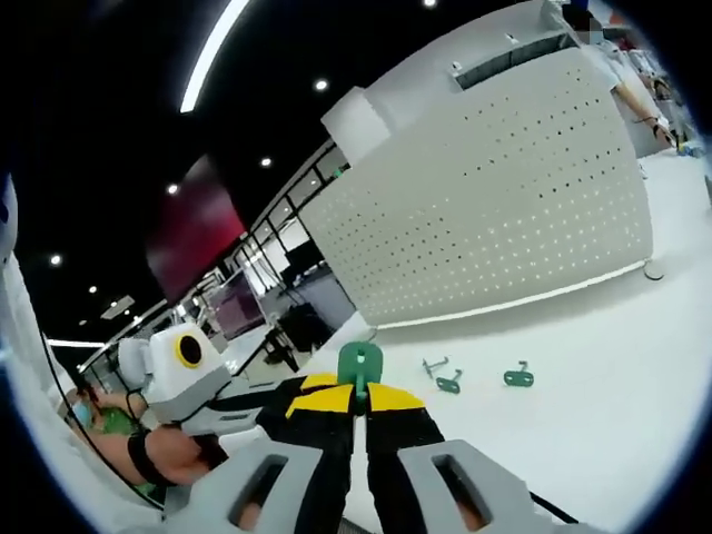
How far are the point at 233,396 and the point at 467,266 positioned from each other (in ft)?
1.321

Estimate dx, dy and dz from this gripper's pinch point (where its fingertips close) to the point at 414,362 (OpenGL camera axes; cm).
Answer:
(9.1, -10.8, -28.3)

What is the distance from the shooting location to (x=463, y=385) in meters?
0.292

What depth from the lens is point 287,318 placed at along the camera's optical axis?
2.710 m

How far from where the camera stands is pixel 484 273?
0.383 meters

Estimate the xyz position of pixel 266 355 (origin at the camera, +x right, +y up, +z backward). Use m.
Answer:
(-1.481, -1.278, -3.372)

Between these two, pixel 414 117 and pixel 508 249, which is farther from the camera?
pixel 414 117

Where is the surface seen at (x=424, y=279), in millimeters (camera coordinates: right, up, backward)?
(131, -10, -464)

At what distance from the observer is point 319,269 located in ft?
8.987

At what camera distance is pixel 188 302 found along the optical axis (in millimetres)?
4678

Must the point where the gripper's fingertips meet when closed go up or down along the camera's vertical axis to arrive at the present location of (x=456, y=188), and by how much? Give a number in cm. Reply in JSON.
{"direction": "up", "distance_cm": 19.6}

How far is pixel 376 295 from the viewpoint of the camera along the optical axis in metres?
0.562

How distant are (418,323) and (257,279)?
6115 mm

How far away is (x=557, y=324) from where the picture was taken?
0.261m

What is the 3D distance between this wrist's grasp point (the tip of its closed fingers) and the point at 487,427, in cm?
20.2

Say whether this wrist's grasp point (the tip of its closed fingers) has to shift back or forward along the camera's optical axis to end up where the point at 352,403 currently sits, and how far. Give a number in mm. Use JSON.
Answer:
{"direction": "back", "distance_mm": 38}

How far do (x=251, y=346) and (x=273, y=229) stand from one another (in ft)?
16.097

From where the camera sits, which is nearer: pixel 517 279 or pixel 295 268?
pixel 517 279

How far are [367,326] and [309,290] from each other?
198.3cm

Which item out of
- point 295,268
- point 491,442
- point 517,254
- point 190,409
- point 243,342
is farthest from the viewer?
point 295,268

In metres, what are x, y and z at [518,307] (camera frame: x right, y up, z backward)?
(0.294, -0.060, -0.360)

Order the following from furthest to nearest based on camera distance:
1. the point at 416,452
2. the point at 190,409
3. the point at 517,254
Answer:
the point at 517,254, the point at 190,409, the point at 416,452

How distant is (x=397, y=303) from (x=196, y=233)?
0.703 m

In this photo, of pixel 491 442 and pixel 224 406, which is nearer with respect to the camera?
pixel 224 406

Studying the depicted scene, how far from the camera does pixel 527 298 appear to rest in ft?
1.167

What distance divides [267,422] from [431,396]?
27.5cm

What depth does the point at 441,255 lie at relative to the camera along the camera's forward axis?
41.8 centimetres
